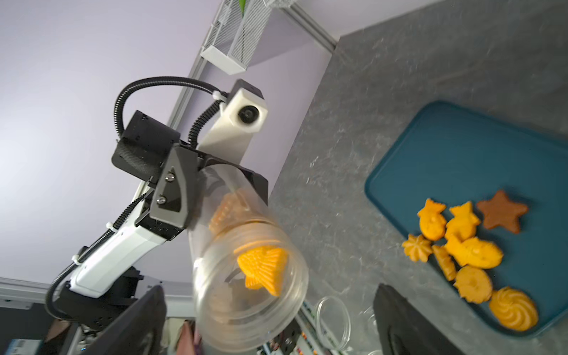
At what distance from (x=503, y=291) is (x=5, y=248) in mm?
991

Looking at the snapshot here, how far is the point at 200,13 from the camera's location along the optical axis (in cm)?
64.8

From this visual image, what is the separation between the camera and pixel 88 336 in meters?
0.403

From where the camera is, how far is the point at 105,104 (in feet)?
1.942

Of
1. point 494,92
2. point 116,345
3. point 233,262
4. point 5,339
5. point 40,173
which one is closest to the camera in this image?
point 116,345

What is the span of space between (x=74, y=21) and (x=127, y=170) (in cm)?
54.0

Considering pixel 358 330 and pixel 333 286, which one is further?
pixel 333 286

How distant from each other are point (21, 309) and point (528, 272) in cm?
112.3

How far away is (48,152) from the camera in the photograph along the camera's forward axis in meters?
0.560

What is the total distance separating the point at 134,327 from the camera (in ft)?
0.255

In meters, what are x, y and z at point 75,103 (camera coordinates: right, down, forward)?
(-0.525, -0.174, 0.563)

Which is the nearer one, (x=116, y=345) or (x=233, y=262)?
(x=116, y=345)

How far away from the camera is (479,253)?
334 mm

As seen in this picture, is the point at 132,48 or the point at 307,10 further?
the point at 307,10

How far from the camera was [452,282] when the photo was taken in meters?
0.364

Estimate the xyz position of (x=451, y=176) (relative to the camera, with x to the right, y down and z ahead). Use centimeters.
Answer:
(27.2, -0.4, 41.1)

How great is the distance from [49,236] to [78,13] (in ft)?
1.742

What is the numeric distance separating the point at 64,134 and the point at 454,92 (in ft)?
2.864

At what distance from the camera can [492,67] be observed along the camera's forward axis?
1.371 feet

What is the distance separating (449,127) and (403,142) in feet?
0.266

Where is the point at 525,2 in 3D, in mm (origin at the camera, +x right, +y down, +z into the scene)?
(399, -272, 409)

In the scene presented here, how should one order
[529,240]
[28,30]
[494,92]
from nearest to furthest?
[529,240] → [494,92] → [28,30]

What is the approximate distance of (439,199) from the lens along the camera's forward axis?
1.357ft
